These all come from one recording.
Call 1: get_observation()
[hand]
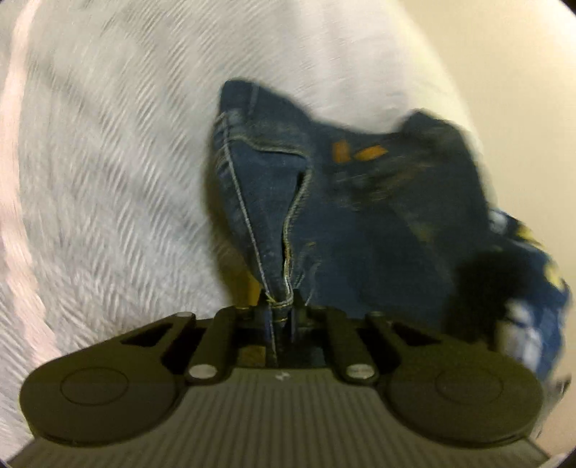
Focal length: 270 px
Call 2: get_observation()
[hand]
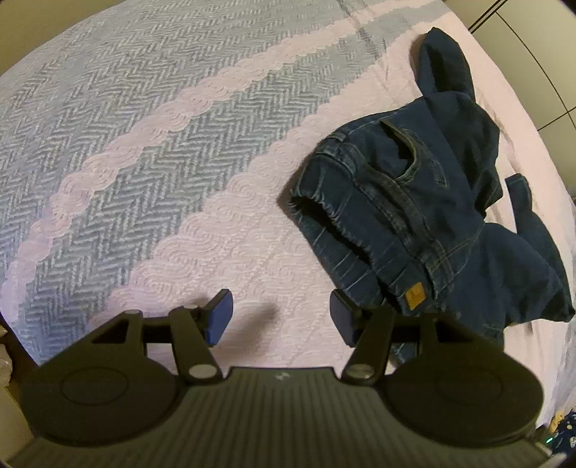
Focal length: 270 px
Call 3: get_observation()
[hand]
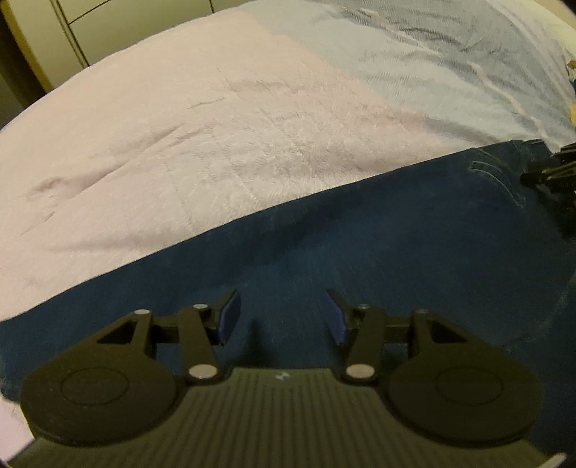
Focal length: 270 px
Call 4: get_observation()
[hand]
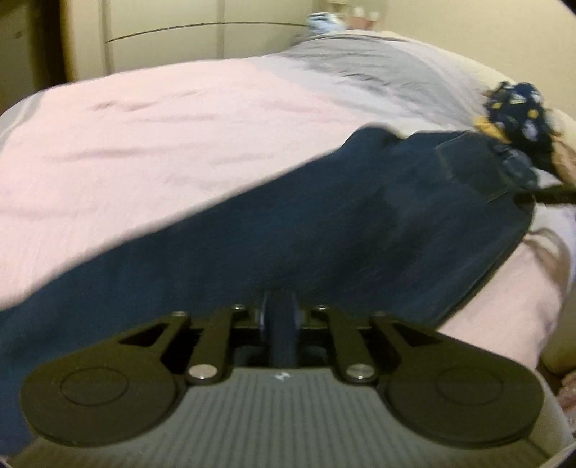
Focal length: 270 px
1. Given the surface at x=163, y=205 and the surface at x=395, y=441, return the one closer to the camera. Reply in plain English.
Looking at the surface at x=163, y=205 and the surface at x=395, y=441, the camera sits closer to the surface at x=395, y=441.
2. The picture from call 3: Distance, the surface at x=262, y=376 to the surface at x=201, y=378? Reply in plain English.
Taking depth into account, the surface at x=262, y=376 and the surface at x=201, y=378 are 1.6cm apart.
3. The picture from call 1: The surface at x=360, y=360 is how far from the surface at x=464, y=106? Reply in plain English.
The distance from the surface at x=464, y=106 to the surface at x=360, y=360 is 63.9cm.
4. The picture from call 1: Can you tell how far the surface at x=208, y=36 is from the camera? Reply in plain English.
From where the picture was taken, the surface at x=208, y=36 is about 19.8cm away.
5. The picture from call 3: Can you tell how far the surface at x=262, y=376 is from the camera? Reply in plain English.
Measured from the camera, the surface at x=262, y=376 is 6.4cm away.
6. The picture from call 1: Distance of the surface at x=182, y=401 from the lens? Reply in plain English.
The camera sees the surface at x=182, y=401 at a depth of 5.1cm.
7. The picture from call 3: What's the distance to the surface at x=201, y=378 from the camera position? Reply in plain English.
The surface at x=201, y=378 sits 6.1cm from the camera.
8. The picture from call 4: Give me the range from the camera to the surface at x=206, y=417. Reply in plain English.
Seen from the camera, the surface at x=206, y=417 lies at a depth of 4.6cm.
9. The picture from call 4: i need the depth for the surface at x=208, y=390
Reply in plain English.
Relative to the camera, the surface at x=208, y=390 sits at a depth of 5.5cm.
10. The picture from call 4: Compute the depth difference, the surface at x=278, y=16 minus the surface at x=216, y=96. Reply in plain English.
The distance from the camera to the surface at x=278, y=16 minus the distance to the surface at x=216, y=96 comes out to 107.4cm.
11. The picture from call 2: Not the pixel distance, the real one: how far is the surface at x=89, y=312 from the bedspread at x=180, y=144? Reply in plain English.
The distance of the surface at x=89, y=312 from the bedspread at x=180, y=144 is about 16.7cm.
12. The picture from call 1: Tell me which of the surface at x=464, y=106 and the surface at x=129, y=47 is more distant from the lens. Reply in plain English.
Comparing the surface at x=129, y=47 and the surface at x=464, y=106, the more distant object is the surface at x=464, y=106.
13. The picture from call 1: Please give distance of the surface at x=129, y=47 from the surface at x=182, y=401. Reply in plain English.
The distance separating the surface at x=129, y=47 and the surface at x=182, y=401 is roughly 26.4cm.
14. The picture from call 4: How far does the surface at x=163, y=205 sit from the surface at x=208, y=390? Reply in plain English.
Straight-line distance, the surface at x=208, y=390 to the surface at x=163, y=205: 25.9cm.
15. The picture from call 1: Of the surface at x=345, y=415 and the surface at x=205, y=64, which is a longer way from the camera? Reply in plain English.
Between the surface at x=345, y=415 and the surface at x=205, y=64, the object deeper in the scene is the surface at x=205, y=64.
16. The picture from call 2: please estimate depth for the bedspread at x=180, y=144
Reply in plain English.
The estimated depth of the bedspread at x=180, y=144 from the camera is 21.9cm.
